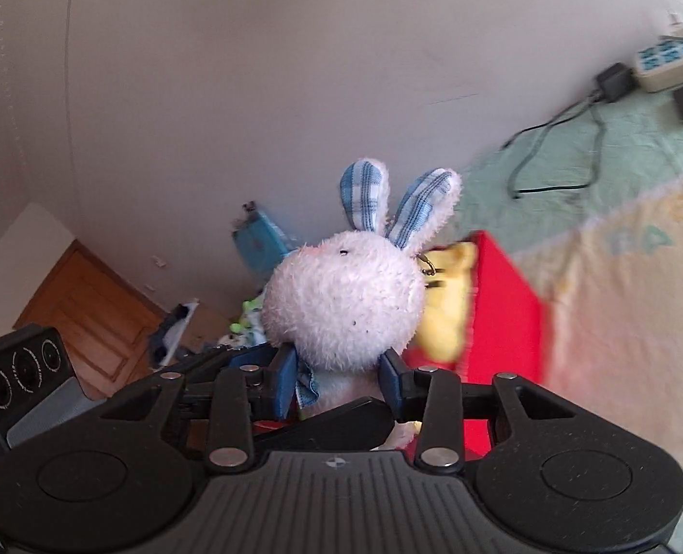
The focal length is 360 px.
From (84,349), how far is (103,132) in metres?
1.883

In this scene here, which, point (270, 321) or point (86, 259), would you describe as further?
point (86, 259)

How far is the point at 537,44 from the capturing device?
17.59 inches

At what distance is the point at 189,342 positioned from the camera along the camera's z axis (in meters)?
1.335

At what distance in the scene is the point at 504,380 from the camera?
85mm

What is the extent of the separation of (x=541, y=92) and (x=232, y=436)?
68.5cm

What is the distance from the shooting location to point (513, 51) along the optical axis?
0.478 metres

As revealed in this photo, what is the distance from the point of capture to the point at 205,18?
24.28 inches

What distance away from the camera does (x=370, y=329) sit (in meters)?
0.128

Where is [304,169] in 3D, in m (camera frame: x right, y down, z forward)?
(-0.095, -0.275, 0.899)

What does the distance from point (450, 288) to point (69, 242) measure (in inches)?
118.94

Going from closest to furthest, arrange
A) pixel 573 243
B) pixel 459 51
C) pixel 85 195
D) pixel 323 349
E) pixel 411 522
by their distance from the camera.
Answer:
pixel 411 522 → pixel 323 349 → pixel 573 243 → pixel 459 51 → pixel 85 195

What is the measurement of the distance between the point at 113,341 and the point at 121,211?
4.331 feet

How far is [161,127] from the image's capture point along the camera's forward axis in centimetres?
95.2

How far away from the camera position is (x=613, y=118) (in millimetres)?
392

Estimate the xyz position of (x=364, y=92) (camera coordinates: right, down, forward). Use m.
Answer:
(0.047, -0.372, 0.666)

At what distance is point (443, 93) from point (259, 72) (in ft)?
1.341

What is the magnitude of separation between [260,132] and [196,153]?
28.4 centimetres

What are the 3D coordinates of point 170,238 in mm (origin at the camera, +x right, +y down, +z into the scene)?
(-781, -171, 1522)

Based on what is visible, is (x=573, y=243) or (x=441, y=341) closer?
(x=441, y=341)

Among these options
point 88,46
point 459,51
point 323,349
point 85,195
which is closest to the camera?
point 323,349

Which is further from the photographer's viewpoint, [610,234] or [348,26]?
[348,26]

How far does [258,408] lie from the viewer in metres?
0.093
